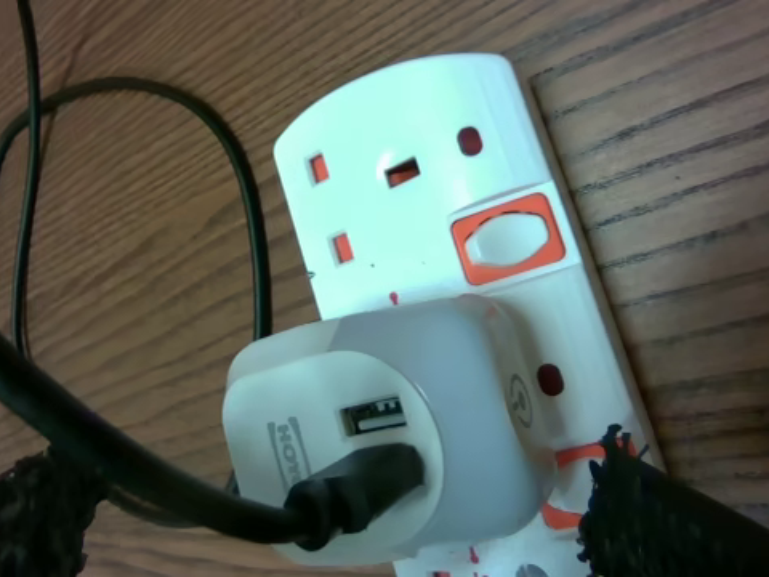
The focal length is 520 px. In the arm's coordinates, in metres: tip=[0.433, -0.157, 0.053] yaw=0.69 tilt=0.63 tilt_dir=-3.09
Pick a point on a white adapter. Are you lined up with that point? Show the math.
White adapter: pixel (394, 375)
Going straight down, the gripper lands at: (354, 469)
Error right in the image ~ 0.008 m
Error up in the image ~ 0.019 m
Image right, in the arm's axes = (cos(yaw), sin(yaw)) = (cos(0.69), sin(0.69)) = (0.771, 0.637)
Image up, in the arm's axes = (-sin(yaw), cos(yaw)) = (-0.637, 0.771)
Move = error right * image right + error up * image up = 0.008 * (0.771, 0.637) + 0.019 * (-0.637, 0.771) = (-0.006, 0.020) m
New position = tip + move = (0.433, -0.157) + (-0.006, 0.020) = (0.427, -0.137) m
Distance to move = sqrt((-0.006)**2 + 0.020**2) = 0.021 m
Lined up (within 0.02 m)? 0.021 >= 0.02, so no
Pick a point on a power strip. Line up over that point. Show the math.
Power strip: pixel (431, 202)
Going straight down, the gripper lands at: (354, 469)
Error right in the image ~ 0.001 m
Error up in the image ~ 0.052 m
Image right, in the arm's axes = (cos(yaw), sin(yaw)) = (cos(0.69), sin(0.69)) = (0.771, 0.637)
Image up, in the arm's axes = (-sin(yaw), cos(yaw)) = (-0.637, 0.771)
Move = error right * image right + error up * image up = 0.001 * (0.771, 0.637) + 0.052 * (-0.637, 0.771) = (-0.032, 0.041) m
New position = tip + move = (0.433, -0.157) + (-0.032, 0.041) = (0.401, -0.116) m
Distance to move = sqrt((-0.032)**2 + 0.041**2) = 0.052 m
Lined up to begin with (within 0.02 m)? 0.052 >= 0.02, so no
